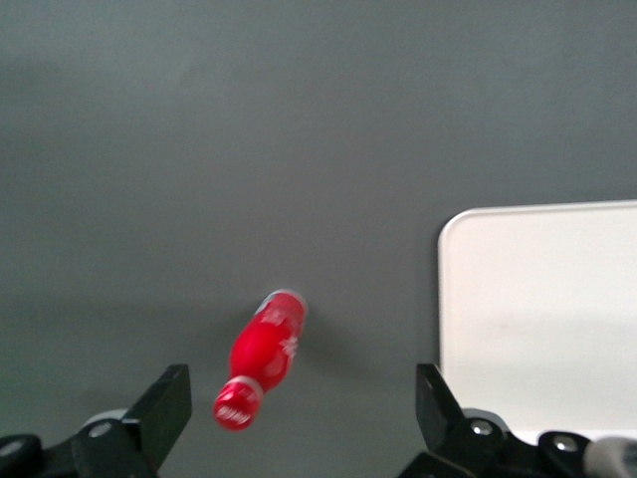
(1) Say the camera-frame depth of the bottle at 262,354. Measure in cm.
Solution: ~29.7 centimeters.
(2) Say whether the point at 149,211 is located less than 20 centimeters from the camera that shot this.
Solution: Nope.
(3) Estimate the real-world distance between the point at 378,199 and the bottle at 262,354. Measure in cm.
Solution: ~19.6 centimeters.
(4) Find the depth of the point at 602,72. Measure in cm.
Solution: ~36.8 centimeters.
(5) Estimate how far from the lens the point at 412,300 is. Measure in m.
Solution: ~0.414 meters.
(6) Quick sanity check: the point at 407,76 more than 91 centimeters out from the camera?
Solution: Nope.
